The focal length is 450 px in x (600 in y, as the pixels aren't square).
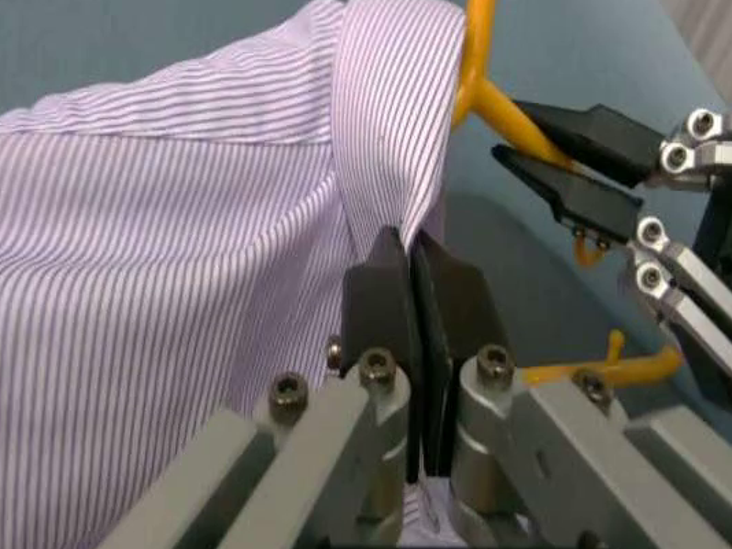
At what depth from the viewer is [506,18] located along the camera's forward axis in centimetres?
64.3

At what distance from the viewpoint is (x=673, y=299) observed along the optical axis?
0.167m

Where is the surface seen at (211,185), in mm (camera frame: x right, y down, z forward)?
(-54, -23, 155)

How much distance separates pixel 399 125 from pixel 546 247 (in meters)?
0.618

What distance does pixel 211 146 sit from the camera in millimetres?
154

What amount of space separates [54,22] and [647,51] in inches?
25.35

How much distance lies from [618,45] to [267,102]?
21.13 inches

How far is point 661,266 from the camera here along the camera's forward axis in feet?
0.558

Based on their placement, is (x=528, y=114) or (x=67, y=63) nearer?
(x=528, y=114)

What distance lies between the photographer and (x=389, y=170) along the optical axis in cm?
15.1

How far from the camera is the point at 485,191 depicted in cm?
77.8

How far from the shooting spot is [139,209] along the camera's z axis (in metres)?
0.148

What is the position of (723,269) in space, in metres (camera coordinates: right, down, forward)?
(0.134, -0.001, 0.167)

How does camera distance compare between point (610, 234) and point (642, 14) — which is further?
point (642, 14)

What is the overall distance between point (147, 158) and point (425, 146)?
0.306ft

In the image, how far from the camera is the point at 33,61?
0.430 meters
